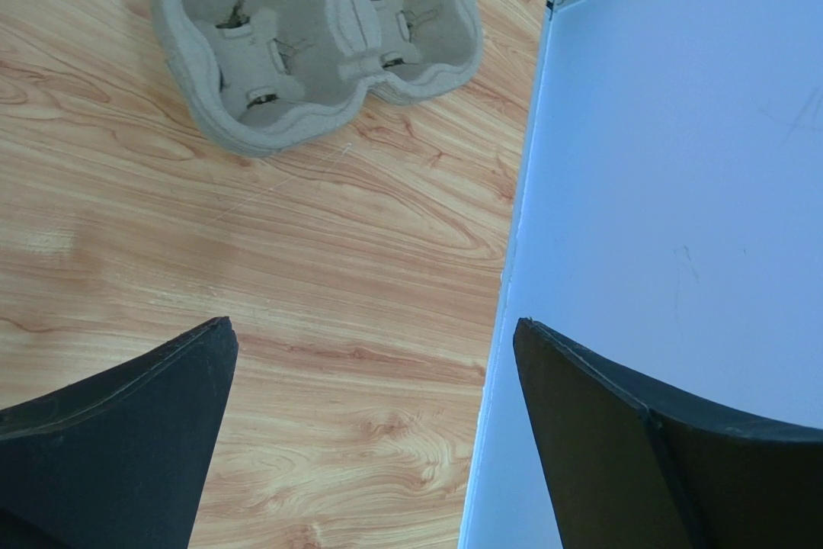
**Question:** From fingertips to the grey pulp cup tray at [315, 58], what's the distance?
**Answer:** around 206 mm

